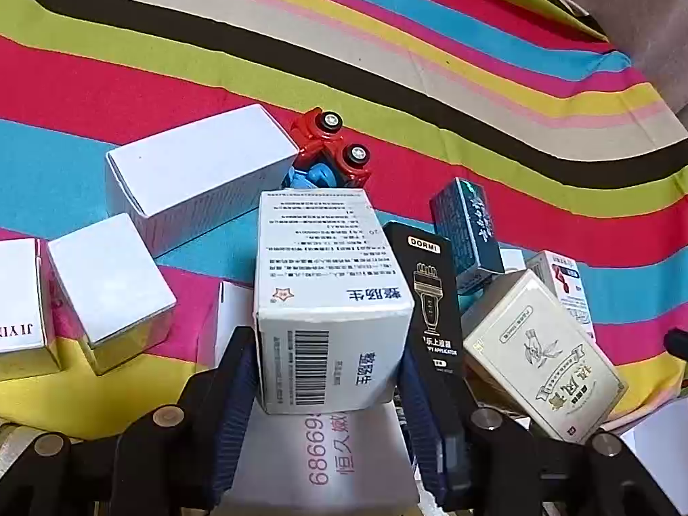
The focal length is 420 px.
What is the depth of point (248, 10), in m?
0.326
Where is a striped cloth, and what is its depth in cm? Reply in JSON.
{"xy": [75, 85], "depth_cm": 20.7}
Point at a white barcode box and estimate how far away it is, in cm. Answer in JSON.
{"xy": [332, 342], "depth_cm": 9.9}
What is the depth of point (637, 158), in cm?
44.3
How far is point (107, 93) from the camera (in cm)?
21.5
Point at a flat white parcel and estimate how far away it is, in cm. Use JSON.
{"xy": [326, 471], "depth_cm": 10.6}
